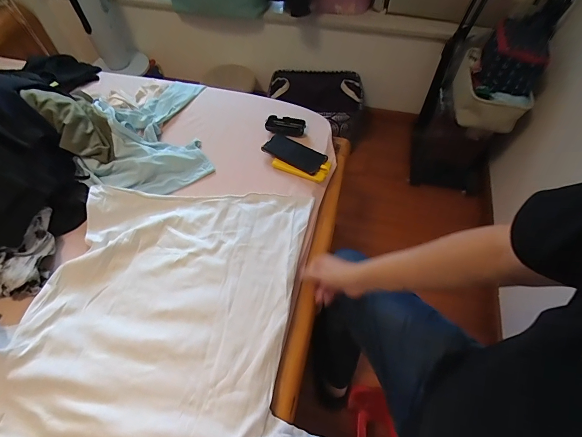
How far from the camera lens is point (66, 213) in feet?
2.40

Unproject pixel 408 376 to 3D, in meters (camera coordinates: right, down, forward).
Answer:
(0.202, 0.274, 0.562)

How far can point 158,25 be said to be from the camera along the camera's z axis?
1.56 meters

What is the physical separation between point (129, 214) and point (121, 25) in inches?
49.93

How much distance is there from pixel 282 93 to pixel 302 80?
0.520 ft

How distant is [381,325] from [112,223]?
0.63 m

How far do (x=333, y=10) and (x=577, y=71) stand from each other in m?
0.85

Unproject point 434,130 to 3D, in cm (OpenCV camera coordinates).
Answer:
(55.3, -33.9, 129.0)

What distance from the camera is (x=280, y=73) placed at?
1472 mm

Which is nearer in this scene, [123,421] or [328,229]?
[123,421]

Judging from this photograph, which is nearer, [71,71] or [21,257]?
[21,257]

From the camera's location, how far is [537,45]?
98.8cm

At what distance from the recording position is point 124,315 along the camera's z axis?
62.0 centimetres

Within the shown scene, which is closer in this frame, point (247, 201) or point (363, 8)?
point (247, 201)

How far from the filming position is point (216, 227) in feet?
2.40

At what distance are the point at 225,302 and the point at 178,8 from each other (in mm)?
1435

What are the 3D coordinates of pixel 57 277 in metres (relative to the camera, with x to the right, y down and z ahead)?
(-0.477, 0.119, 0.634)

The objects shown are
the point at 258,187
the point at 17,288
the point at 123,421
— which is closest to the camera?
the point at 123,421

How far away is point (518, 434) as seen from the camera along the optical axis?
0.29m

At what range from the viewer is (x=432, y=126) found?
130.8 centimetres

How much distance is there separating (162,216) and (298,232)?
1.049ft

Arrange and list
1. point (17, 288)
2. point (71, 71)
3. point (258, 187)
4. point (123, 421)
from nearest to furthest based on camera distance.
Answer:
point (123, 421) → point (17, 288) → point (258, 187) → point (71, 71)

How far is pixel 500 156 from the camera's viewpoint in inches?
50.71
